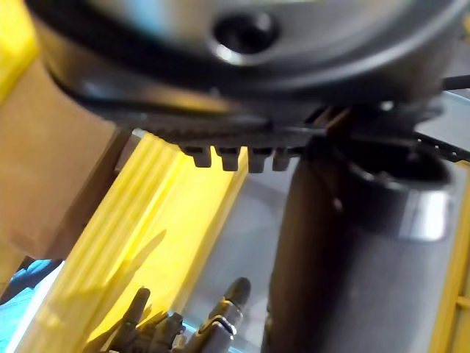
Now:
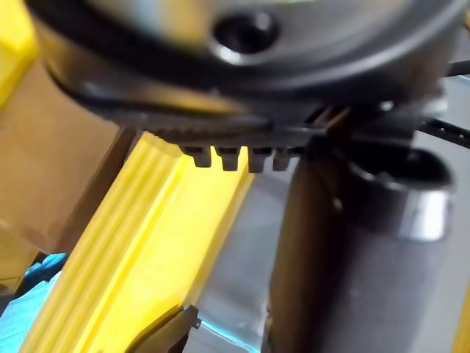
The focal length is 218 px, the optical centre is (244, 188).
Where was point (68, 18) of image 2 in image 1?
on the gripper
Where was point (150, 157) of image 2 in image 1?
[144, 167]
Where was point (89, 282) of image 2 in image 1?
[86, 282]
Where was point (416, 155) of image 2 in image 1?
on the gripper
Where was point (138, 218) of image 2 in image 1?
[132, 223]
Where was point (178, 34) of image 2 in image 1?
moved
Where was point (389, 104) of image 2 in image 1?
on the gripper
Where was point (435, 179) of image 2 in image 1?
on the gripper
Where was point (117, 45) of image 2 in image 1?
on the gripper
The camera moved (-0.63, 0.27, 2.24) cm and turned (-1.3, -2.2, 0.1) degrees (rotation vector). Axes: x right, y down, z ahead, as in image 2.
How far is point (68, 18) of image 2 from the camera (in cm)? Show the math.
In image 1: it moves with the camera, so can't triangulate
Depth by eye ≈ 3.9 cm
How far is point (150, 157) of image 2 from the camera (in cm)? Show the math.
In image 1: (144, 167)
Lens distortion: small
With the camera's turn undone = (144, 167) rotated by (1.3, 2.2, -0.1) degrees = (154, 163)
Parallax in y = 163 - 157 = 6 px, too small to triangulate
Depth by eye ≈ 19.3 cm
